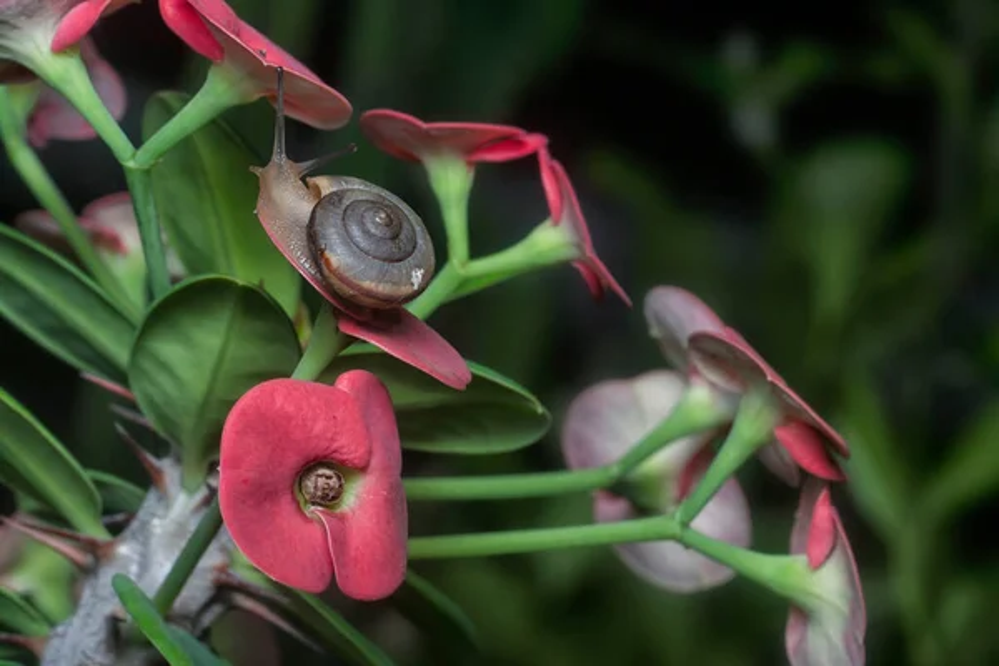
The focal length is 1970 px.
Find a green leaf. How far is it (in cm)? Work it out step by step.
Pixel: (452, 408)
Edges: (325, 372), (545, 432)
Size in pixels = sqrt((545 - 325)^2 + (432 - 372)^2) = 228 px
Real size ≈ 2.5 cm
Distance from the camera = focal length * real size / size in pixels = 1970 * 2.5 / 228 = 21.6 cm
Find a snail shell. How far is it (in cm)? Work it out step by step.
Pixel: (368, 243)
Edges: (313, 178), (415, 297)
Size in pixels = sqrt((415 - 313)^2 + (297 - 178)^2) = 157 px
Real size ≈ 1.5 cm
Distance from the camera = focal length * real size / size in pixels = 1970 * 1.5 / 157 = 18.8 cm
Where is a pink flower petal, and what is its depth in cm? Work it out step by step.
Pixel: (372, 503)
Edges: (368, 600), (373, 375)
Size in pixels = sqrt((373 - 368)^2 + (600 - 375)^2) = 225 px
Real size ≈ 2.1 cm
Distance from the camera = focal length * real size / size in pixels = 1970 * 2.1 / 225 = 18.4 cm
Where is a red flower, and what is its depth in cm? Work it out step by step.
Pixel: (317, 485)
Edges: (282, 380), (355, 598)
Size in pixels = sqrt((355 - 282)^2 + (598 - 380)^2) = 230 px
Real size ≈ 2.1 cm
Distance from the camera = focal length * real size / size in pixels = 1970 * 2.1 / 230 = 18.0 cm
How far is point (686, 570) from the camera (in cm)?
25.4
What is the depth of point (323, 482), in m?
0.190
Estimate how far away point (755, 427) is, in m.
0.222
